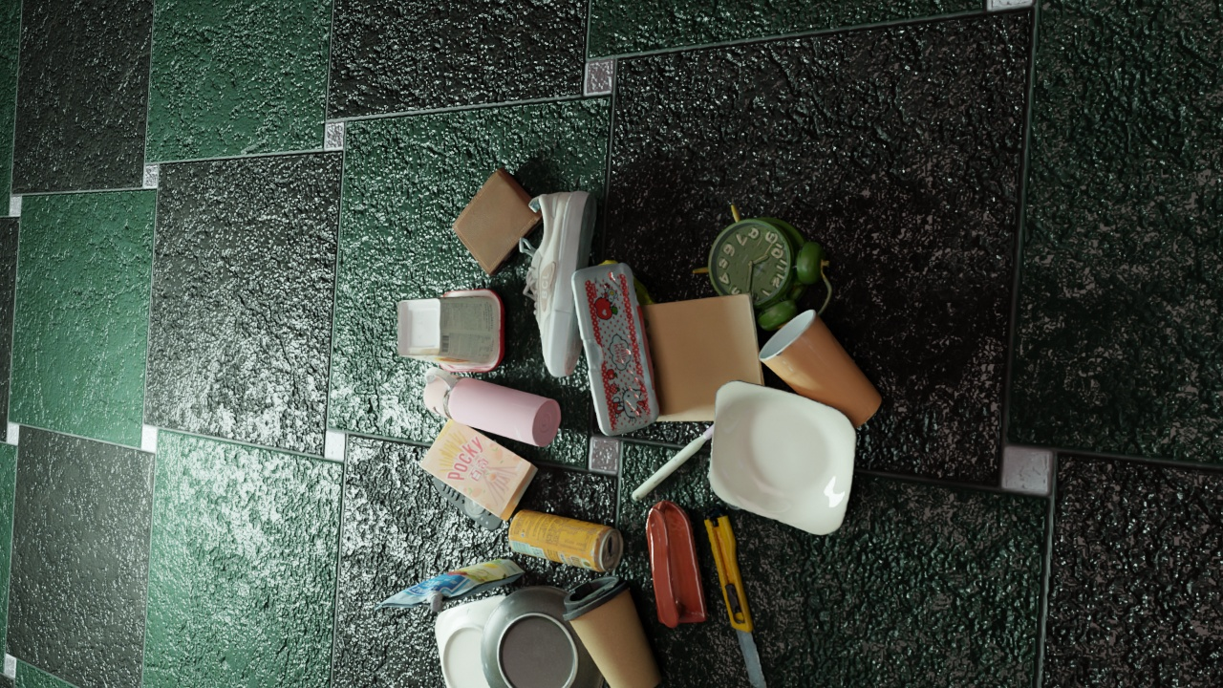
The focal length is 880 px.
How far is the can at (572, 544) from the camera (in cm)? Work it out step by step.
Opposite edges: (509, 527), (622, 554)
Real span parallel to the image plane ≈ 15.1 cm
Apparent span = √((622 - 509)² + (554 - 527)²) = 116 px
Distance = focal length × real span / apparent span = 880 × 15.1 / 116 = 114.6 cm
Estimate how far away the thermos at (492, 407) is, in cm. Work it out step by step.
Opposite edges: (423, 389), (559, 425)
Real span parallel to the image plane ≈ 19.2 cm
Apparent span = √((559 - 423)² + (425 - 389)²) = 141 px
Distance = focal length × real span / apparent span = 880 × 19.2 / 141 = 119.8 cm
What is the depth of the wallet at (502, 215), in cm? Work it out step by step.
Opposite edges: (525, 190), (469, 253)
Real span parallel to the image plane ≈ 11.8 cm
Apparent span = √((525 - 469)² + (253 - 190)²) = 84 px
Distance = focal length × real span / apparent span = 880 × 11.8 / 84 = 123.6 cm
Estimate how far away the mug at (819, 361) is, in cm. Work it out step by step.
Opposite edges: (780, 327), (860, 426)
Real span parallel to the image plane ≈ 13.6 cm
Apparent span = √((860 - 780)² + (426 - 327)²) = 127 px
Distance = focal length × real span / apparent span = 880 × 13.6 / 127 = 94.2 cm
